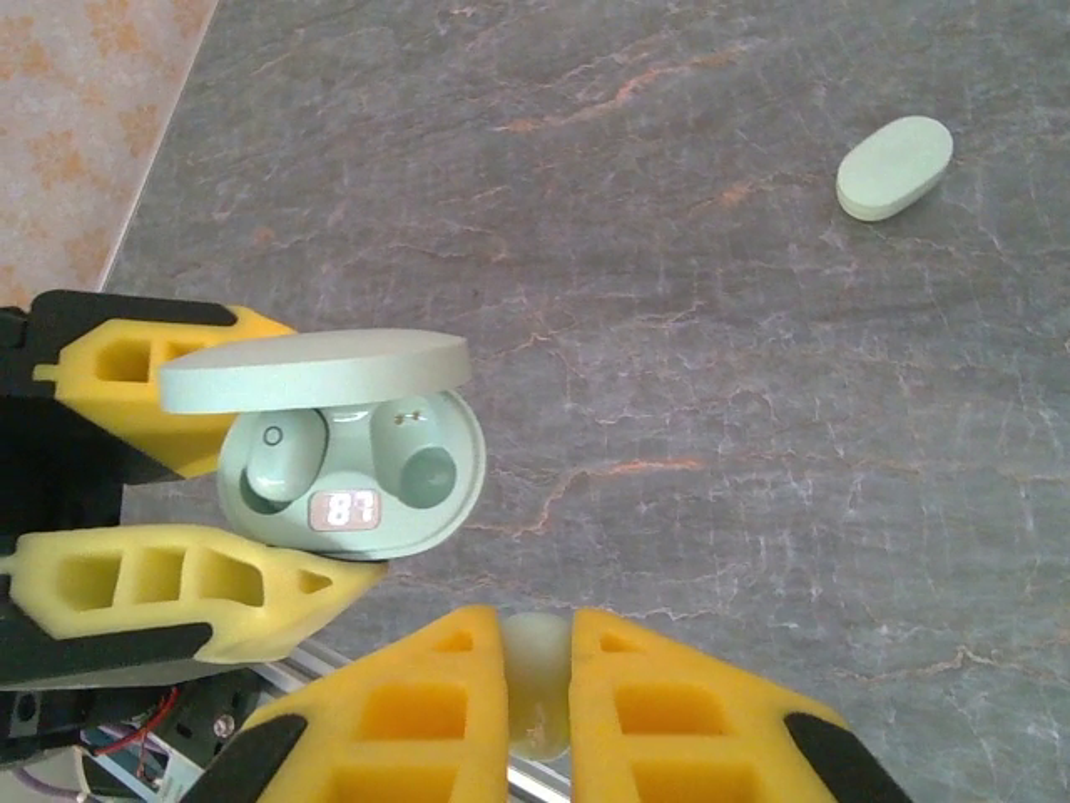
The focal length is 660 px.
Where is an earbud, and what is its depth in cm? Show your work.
Position in the image: (288, 450)
Opposite edges: (252, 447), (322, 463)
Size in the image = √((322 − 252)² + (463 − 447)²) = 72 px
Real size ≈ 1.5 cm
Distance = focal length × real size ÷ size in the image = 660 × 1.5 ÷ 72 = 13.8 cm
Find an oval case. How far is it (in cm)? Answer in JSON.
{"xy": [380, 385], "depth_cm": 11.1}
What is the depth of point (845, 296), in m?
0.37
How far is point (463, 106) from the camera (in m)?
0.50
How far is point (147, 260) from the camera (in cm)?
59.5
